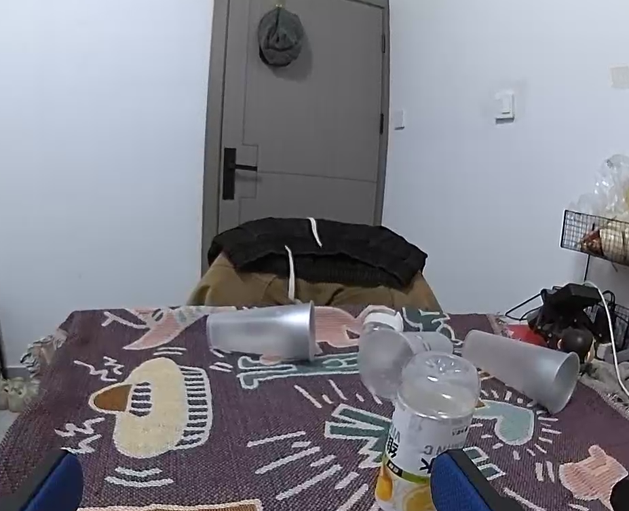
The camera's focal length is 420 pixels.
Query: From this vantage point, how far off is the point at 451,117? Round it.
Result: 62 inches.
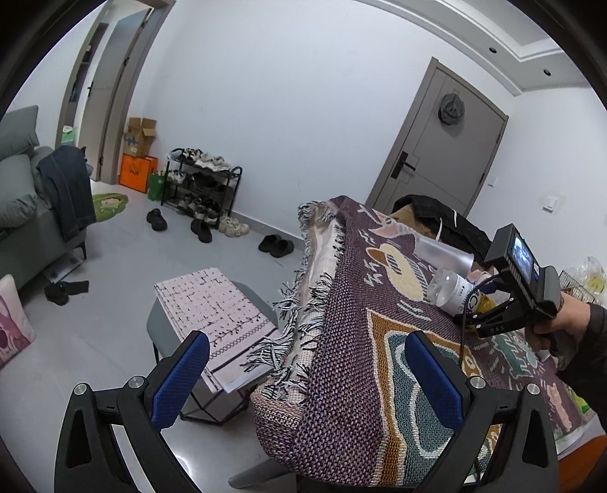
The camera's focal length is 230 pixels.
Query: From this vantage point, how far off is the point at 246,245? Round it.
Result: 70 inches.
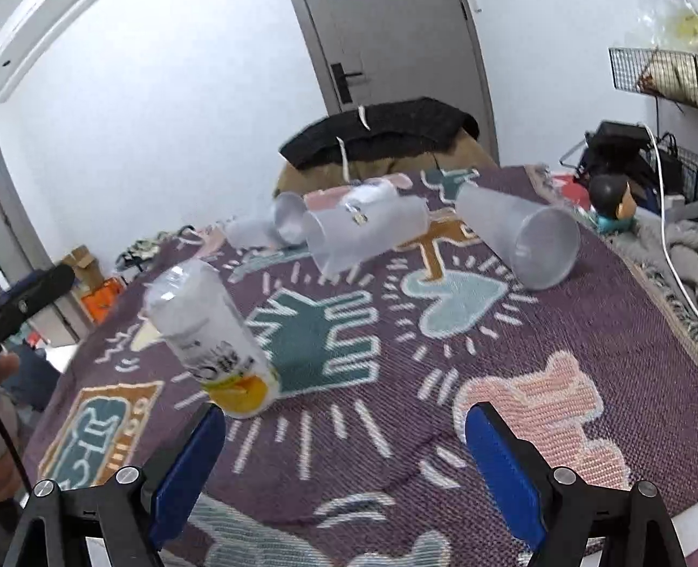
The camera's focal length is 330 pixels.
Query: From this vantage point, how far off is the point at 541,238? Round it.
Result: 11 inches.
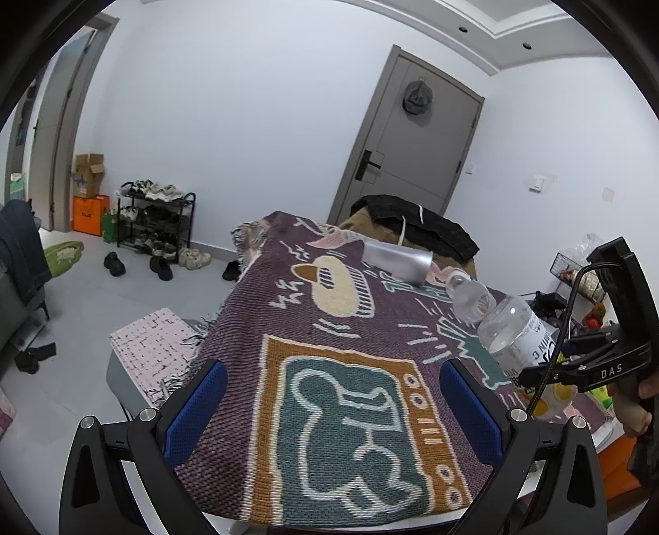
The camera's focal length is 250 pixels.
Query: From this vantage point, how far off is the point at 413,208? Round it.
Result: 36 inches.
